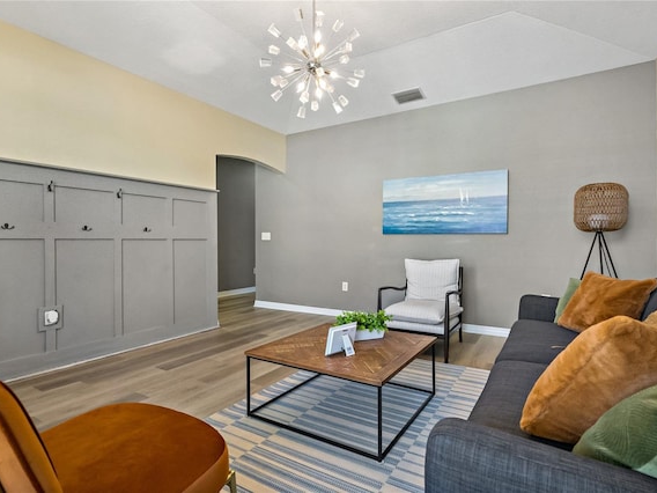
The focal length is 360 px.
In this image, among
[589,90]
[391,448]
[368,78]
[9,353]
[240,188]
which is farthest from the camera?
[240,188]

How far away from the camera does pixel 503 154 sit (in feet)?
13.2

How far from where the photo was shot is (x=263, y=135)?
206 inches

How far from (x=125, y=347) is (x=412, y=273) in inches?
122

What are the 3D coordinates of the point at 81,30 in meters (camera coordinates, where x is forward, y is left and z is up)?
(3.12, 2.12, 1.85)

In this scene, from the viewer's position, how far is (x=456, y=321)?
372cm

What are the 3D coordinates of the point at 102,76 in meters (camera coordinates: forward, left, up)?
(3.45, 2.15, 1.61)

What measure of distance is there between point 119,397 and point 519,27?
4553 millimetres

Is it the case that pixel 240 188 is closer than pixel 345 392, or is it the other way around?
pixel 345 392

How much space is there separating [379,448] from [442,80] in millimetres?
3822

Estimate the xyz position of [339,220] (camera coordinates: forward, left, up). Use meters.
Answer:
(5.20, -0.16, 0.38)

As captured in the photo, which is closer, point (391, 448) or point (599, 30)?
point (391, 448)

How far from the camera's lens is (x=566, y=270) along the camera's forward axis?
3.74 meters

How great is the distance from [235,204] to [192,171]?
2.90 metres

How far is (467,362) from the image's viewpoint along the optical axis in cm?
320

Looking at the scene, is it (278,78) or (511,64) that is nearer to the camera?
(278,78)

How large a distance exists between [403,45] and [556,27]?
4.64ft

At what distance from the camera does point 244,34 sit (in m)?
3.66

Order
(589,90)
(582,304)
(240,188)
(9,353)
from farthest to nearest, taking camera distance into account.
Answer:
1. (240,188)
2. (589,90)
3. (9,353)
4. (582,304)

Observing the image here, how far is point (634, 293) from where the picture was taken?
6.91ft

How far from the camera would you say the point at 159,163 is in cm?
395

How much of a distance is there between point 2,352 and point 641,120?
19.4 ft

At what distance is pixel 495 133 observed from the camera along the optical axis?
4.08m
